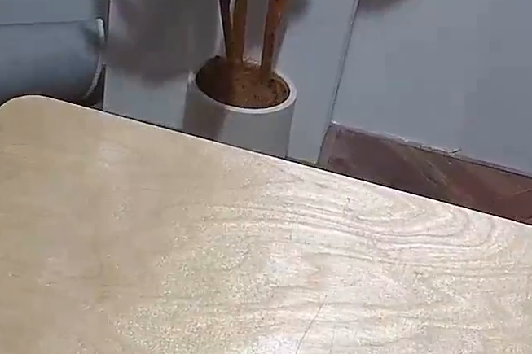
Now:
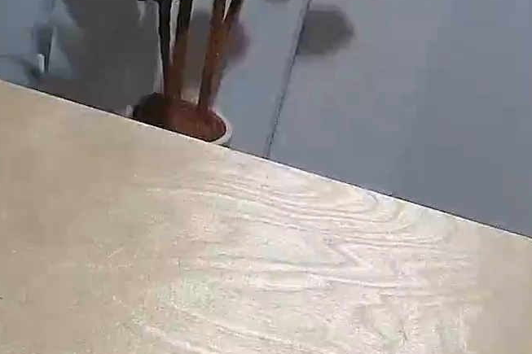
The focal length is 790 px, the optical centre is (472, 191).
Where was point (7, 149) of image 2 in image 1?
[67, 185]
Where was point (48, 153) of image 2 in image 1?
[112, 186]
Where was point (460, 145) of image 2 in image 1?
[528, 99]
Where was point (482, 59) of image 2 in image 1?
out of view
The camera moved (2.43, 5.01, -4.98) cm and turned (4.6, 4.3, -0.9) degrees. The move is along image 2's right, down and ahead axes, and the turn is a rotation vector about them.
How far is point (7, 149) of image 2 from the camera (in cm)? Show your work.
In image 1: (67, 185)
Lens distortion: too large to triangulate
Depth ≈ 44.2 cm
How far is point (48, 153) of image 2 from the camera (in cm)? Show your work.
In image 1: (112, 186)
Lens distortion: too large to triangulate
Depth ≈ 45.4 cm
